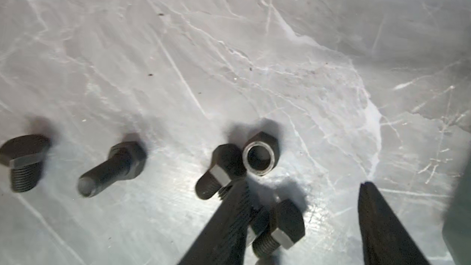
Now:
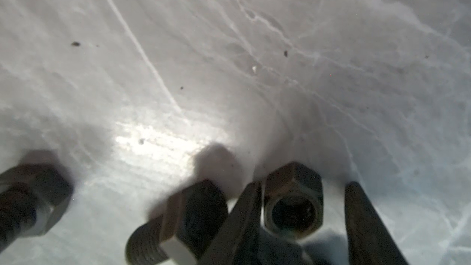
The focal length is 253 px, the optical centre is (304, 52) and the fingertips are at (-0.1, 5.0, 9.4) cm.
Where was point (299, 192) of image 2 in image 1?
[261, 145]
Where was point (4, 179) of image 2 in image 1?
[116, 147]
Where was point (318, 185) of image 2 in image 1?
[274, 144]
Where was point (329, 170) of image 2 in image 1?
[282, 136]
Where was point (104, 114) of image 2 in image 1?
[163, 111]
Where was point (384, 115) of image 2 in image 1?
[308, 99]
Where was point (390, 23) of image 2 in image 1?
[303, 47]
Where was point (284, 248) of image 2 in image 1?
[263, 190]
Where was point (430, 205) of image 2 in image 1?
[348, 157]
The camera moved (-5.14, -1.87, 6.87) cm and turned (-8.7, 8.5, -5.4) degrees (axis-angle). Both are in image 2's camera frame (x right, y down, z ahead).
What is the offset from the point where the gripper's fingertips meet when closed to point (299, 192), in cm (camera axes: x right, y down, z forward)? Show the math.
In image 1: (261, 145)
Lens distortion: small
Corrected for the turn = (261, 145) rotated by (8.7, -8.5, 5.4) degrees = (217, 100)
Parallax in y = 100 - 192 = -92 px
Pixels from centre = 100 - 52 = 48 px
Depth = (focal length * move down - pixels from centre * move ahead) / parallax = (253 * (-1.87) - 48 * 6.87) / (-92) = (-473.11 - 329.76) / (-92) = -802.87 / (-92) = 8.7 cm
Right of the camera ≈ -0.1 cm
Down from the camera ≈ 4.6 cm
From the fingertips = (right, down, depth) - fingertips = (-0.1, 4.6, 8.7) - (-0.1, 5.0, 9.4) = (0.0, -0.4, -0.7) cm
Between the fingers? yes
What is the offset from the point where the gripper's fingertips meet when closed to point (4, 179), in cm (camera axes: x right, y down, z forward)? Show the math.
In image 1: (116, 147)
Lens distortion: small
Corrected for the turn = (116, 147) rotated by (8.7, -8.5, 5.4) degrees = (53, 94)
Parallax in y = 94 - 179 = -85 px
Pixels from centre = 94 - 52 = 42 px
Depth = (focal length * move down - pixels from centre * move ahead) / parallax = (253 * (-1.87) - 42 * 6.87) / (-85) = (-473.11 - 288.54) / (-85) = -761.65 / (-85) = 9.0 cm
Right of the camera ≈ -10.7 cm
Down from the camera ≈ 4.2 cm
From the fingertips = (right, down, depth) - fingertips = (-10.7, 4.2, 9.0) - (-0.1, 5.0, 9.4) = (-10.6, -0.8, -0.4) cm
Between the fingers? no
